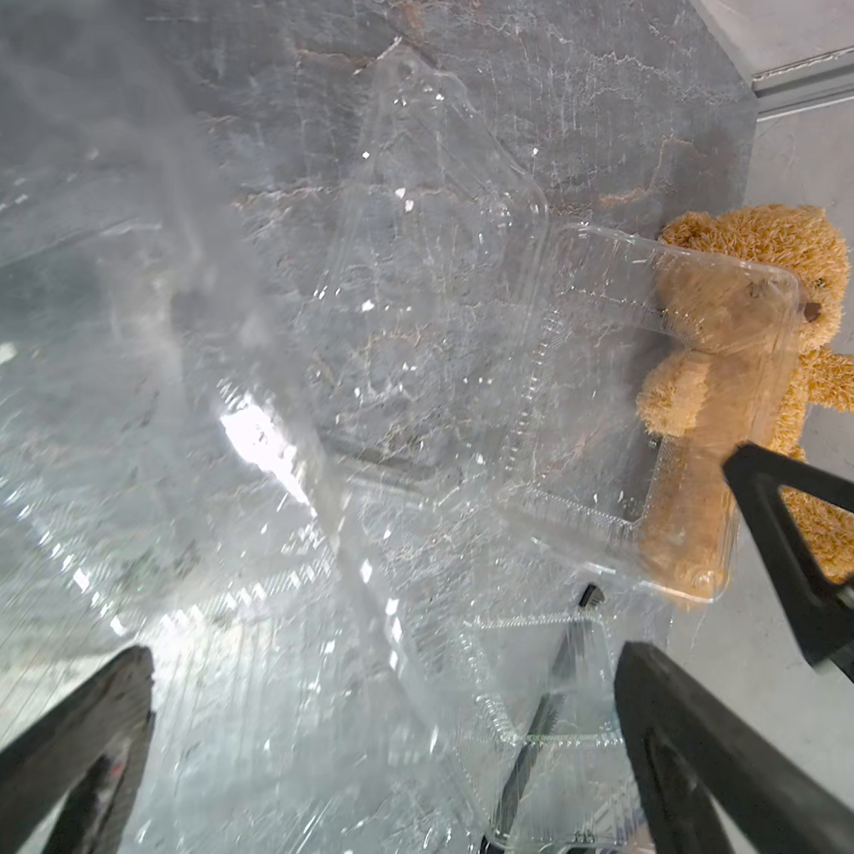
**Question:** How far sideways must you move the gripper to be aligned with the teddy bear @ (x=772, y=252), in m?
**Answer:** right 0.29 m

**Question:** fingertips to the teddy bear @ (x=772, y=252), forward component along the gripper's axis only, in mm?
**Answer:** 301 mm

